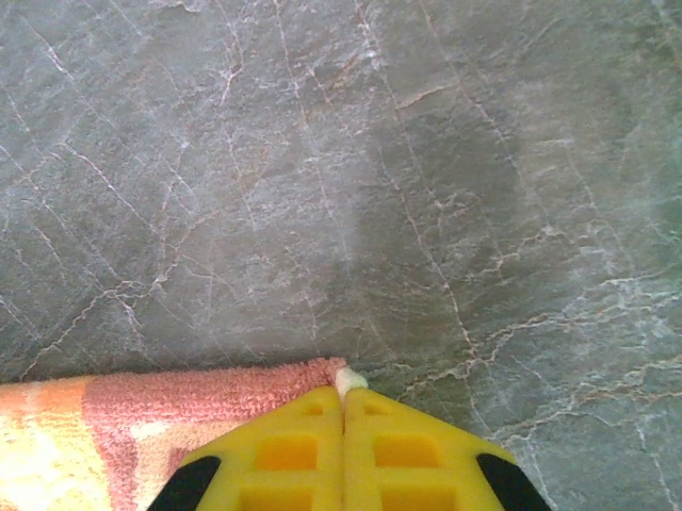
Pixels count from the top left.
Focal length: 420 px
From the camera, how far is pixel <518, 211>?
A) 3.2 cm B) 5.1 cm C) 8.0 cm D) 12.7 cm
C
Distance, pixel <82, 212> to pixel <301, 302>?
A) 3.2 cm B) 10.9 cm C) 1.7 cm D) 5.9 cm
D
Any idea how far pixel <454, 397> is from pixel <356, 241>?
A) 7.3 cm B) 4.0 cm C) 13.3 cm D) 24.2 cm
B
